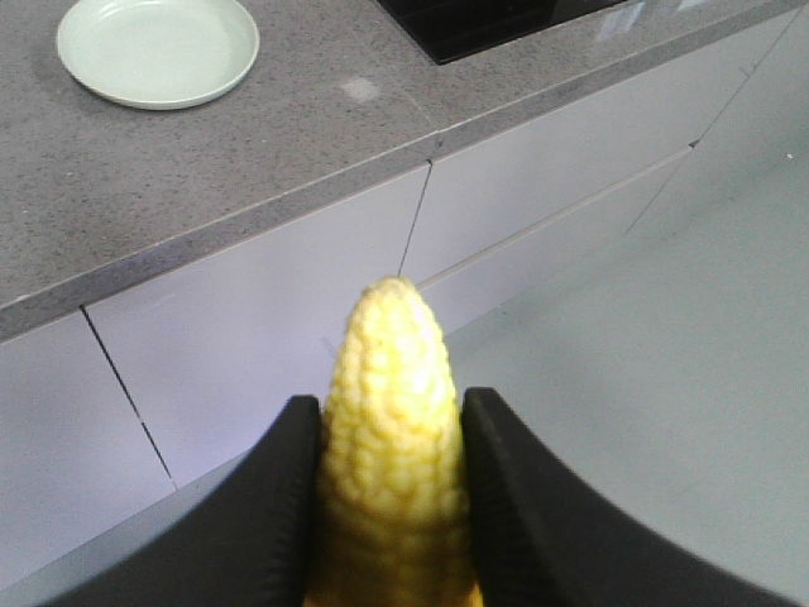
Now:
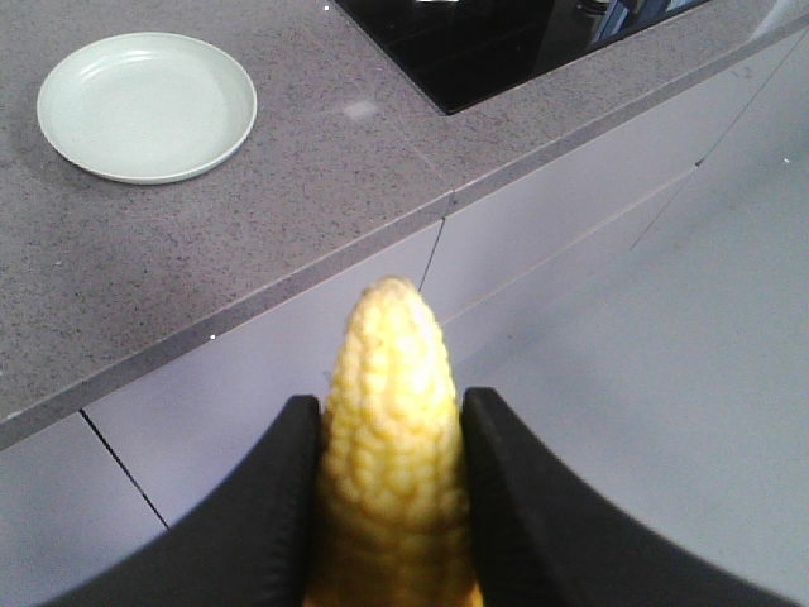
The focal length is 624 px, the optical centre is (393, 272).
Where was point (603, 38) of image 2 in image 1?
[594, 5]
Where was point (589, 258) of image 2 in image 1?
[584, 235]
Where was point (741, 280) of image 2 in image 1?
[739, 270]
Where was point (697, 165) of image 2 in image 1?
[691, 146]
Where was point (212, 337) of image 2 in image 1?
[207, 249]
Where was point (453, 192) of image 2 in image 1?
[438, 133]
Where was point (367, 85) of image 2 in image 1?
[364, 35]
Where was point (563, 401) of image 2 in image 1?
[555, 377]
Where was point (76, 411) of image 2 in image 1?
[78, 308]
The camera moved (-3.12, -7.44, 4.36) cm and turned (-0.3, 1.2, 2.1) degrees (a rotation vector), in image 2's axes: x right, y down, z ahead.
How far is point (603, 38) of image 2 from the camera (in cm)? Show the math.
In image 1: (594, 5)
Lens distortion: small
With the camera's turn undone = (594, 5) rotated by (0.3, -1.2, -2.1) degrees = (570, -4)
Shift in y = -4 - 38 = -42 px
Pixels from centre = -4 - 272 = -276 px
Depth = (focal length * move down - pixels from centre * move ahead) / shift = (624 * (-7.44) - (-276) * 4.36) / (-42) = (-4642.56 - (-1203.36)) / (-42) = -3439.2 / (-42) = 81.9 cm
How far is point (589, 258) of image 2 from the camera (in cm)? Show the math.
In image 1: (584, 235)
Lens distortion: small
With the camera's turn undone = (584, 235) rotated by (0.3, -1.2, -2.1) degrees = (568, 225)
Shift in y = 225 - 258 = -33 px
Pixels from centre = 225 - 272 = -47 px
Depth = (focal length * move down - pixels from centre * move ahead) / shift = (624 * (-7.44) - (-47) * 4.36) / (-33) = (-4642.56 - (-204.92)) / (-33) = -4437.64 / (-33) = 134.5 cm
